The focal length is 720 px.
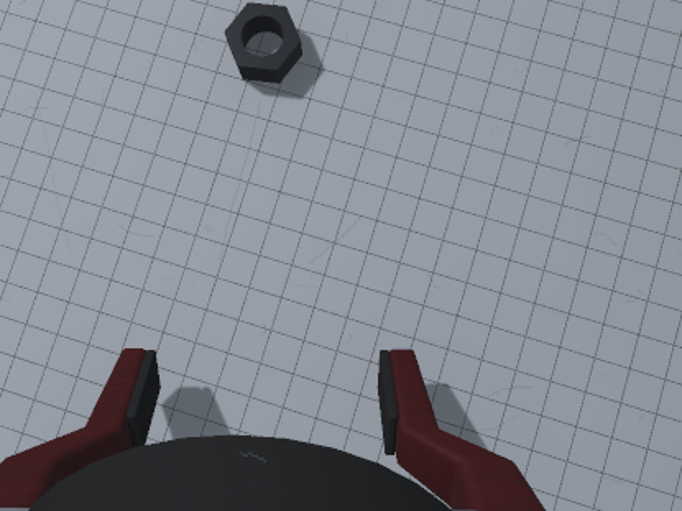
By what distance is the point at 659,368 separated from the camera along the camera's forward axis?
168 millimetres

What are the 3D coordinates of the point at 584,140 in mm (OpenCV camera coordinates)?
(58, -27, 176)

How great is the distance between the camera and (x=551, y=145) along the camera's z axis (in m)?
0.18

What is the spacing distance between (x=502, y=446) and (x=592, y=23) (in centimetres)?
10.4

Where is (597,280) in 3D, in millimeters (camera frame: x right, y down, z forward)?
(60, 6, 171)

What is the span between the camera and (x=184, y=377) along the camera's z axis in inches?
6.56

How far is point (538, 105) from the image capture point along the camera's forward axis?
0.581 feet

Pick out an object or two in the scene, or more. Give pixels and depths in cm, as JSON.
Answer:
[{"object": "nut", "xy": [257, 25], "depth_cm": 17.5}]

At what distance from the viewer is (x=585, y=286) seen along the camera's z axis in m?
0.17

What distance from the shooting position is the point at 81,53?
17.8 centimetres

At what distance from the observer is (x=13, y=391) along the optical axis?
0.17 m

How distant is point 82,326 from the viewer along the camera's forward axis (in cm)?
16.8

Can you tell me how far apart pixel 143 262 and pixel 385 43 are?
0.08 meters

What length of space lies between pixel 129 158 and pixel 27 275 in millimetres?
38
